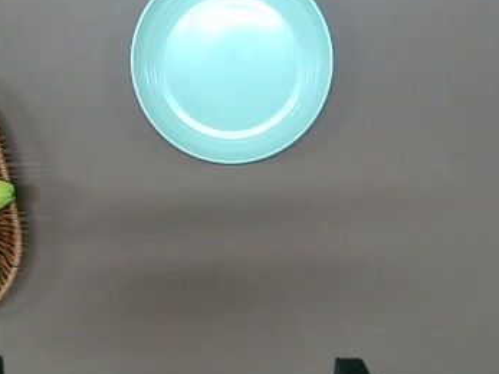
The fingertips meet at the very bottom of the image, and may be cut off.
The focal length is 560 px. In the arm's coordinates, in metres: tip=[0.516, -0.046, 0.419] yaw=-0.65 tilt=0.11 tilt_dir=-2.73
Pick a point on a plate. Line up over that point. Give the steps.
Plate: at (232, 48)
Going straight down, the gripper lands at: (216, 146)
Error right in the image ≈ 0.017 m
Error up in the image ≈ 0.098 m
Image right, in the arm's axes = (cos(yaw), sin(yaw)) = (cos(-0.65), sin(-0.65)) = (0.796, -0.605)
Image up, in the arm's axes = (-sin(yaw), cos(yaw)) = (0.605, 0.796)
Move = error right × image right + error up × image up = 0.017 × (0.796, -0.605) + 0.098 × (0.605, 0.796) = (0.073, 0.068) m
Goal = tip + move = (0.516, -0.046) + (0.073, 0.068) = (0.589, 0.022) m
Distance to move = √(0.073² + 0.068²) = 0.100 m
Lined up before moving (within 0.02 m)? 0.100 ≥ 0.02, so no
